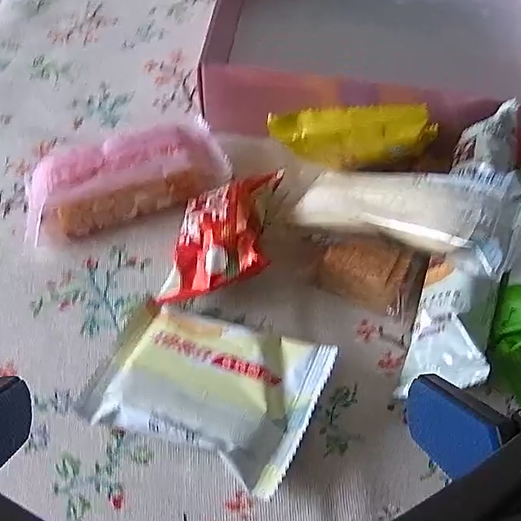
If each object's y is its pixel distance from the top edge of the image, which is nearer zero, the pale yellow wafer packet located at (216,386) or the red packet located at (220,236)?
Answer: the red packet
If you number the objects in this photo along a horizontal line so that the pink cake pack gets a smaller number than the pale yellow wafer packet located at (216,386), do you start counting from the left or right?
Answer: left
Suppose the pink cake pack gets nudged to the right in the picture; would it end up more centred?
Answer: yes
